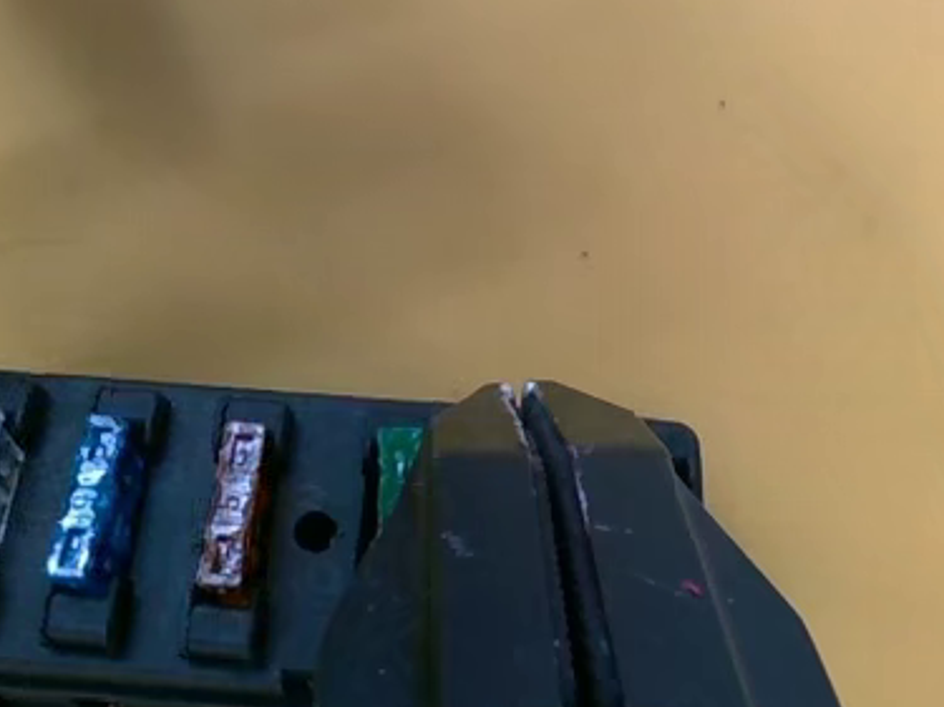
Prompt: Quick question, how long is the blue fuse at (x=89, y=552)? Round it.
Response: 2 cm.

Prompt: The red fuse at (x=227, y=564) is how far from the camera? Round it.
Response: 11 cm.

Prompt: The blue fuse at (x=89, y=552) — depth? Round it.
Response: 11 cm.

